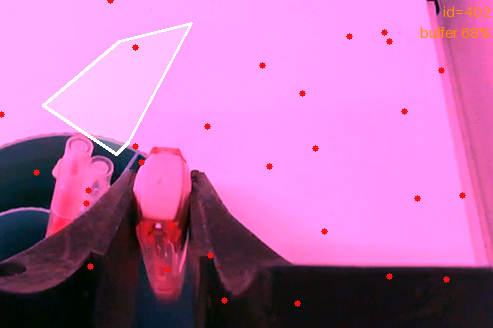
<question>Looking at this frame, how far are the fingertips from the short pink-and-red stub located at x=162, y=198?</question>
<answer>Approximately 0.028 m.</answer>
